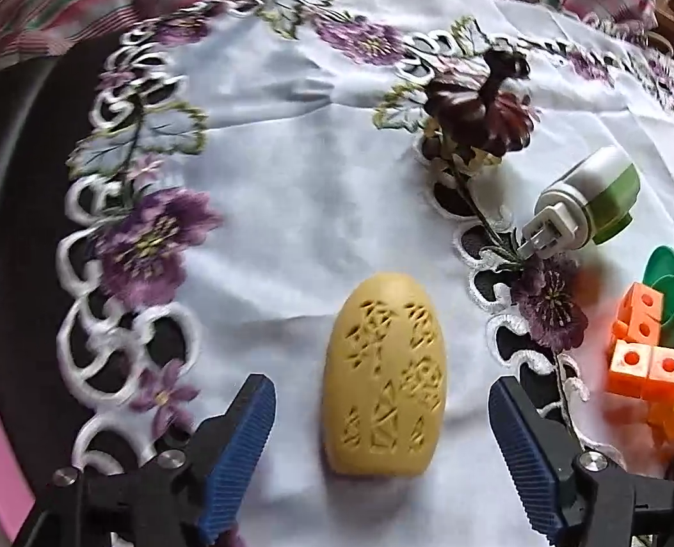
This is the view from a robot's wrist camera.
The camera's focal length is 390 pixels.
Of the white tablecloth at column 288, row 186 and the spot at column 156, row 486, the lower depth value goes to the spot at column 156, row 486.
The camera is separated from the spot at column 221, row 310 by 15 cm.
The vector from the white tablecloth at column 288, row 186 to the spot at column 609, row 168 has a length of 16 cm.
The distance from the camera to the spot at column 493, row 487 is 13 cm.
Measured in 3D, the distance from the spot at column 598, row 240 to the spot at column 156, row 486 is 21 cm.
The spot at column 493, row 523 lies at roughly 12 cm from the camera.
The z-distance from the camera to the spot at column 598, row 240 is 17 cm.
